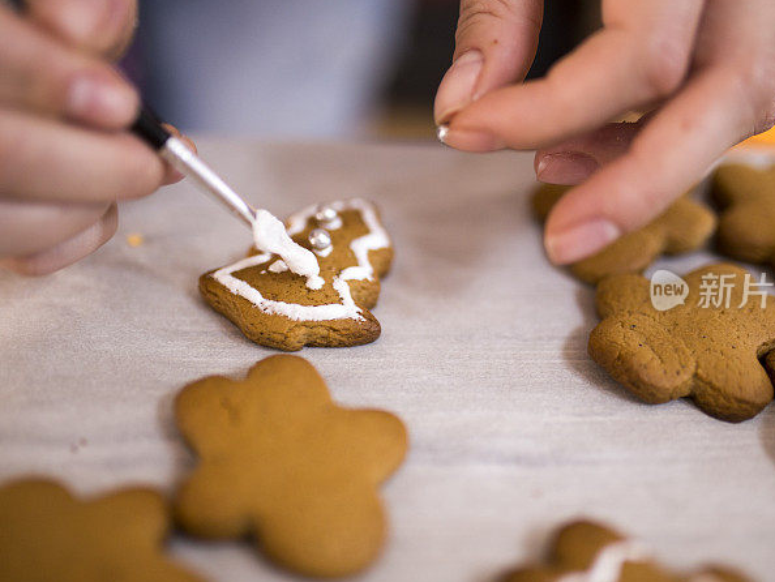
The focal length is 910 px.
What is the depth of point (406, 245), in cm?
24.9
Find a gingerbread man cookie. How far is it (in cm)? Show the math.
Pixel: (287, 466)
Endpoints: (180, 396), (384, 531)
Size in the image = √((384 − 180)² + (531 − 396)²) = 245 px
True size ≈ 4.8 cm
Depth = focal length × true size / size in the image = 910 × 4.8 / 245 = 17.8 cm
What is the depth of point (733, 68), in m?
0.19
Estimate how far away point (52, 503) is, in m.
0.17
